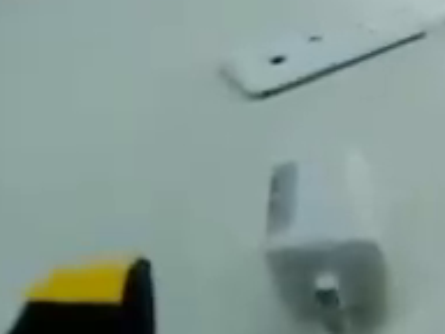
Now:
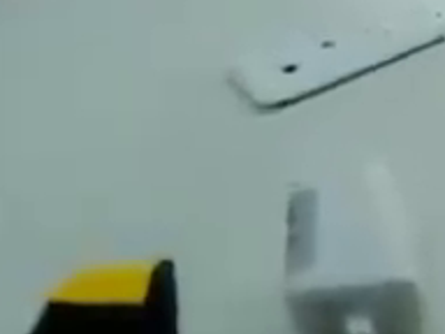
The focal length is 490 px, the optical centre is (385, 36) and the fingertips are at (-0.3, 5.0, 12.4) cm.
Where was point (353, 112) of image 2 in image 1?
[336, 103]
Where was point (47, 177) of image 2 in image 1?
[41, 168]
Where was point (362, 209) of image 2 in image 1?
[339, 193]
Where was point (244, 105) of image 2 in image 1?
[234, 95]
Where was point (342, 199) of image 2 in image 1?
[321, 184]
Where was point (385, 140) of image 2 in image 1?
[367, 130]
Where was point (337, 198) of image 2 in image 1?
[317, 183]
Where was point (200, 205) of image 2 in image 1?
[188, 191]
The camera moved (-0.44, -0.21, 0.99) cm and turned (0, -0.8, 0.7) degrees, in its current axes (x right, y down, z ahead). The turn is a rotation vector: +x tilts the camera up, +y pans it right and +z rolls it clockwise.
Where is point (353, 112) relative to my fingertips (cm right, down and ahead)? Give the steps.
Same point in image 1: (336, 103)
Lens distortion: small
With the camera's turn undone = (336, 103) rotated by (0, 0.8, -0.7) degrees = (344, 103)
Parallax in x = 344 - 353 = -9 px, too small to triangulate
Estimated depth ≈ 24.7 cm
Right of the camera = (x - centre x) * depth / focal length = (353 - 385) * 24.7 / 490 = -1.6 cm
Down from the camera = (y - centre y) * depth / focal length = (112 - 36) * 24.7 / 490 = 3.8 cm
From the fingertips = (right, down, depth) - fingertips = (-1.6, 3.8, 24.7) - (-0.3, 5.0, 12.4) = (-1.3, -1.2, 12.3) cm
Would the fingertips close on that exact spot? no
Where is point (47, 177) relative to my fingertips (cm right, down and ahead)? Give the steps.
Same point in image 1: (41, 168)
Lens distortion: too large to triangulate
Estimated depth ≈ 20.7 cm
Right of the camera ≈ -17.9 cm
Down from the camera ≈ 7.5 cm
From the fingertips = (right, down, depth) - fingertips = (-17.9, 7.5, 20.7) - (-0.3, 5.0, 12.4) = (-17.6, 2.5, 8.3) cm
Would the fingertips close on that exact spot? no
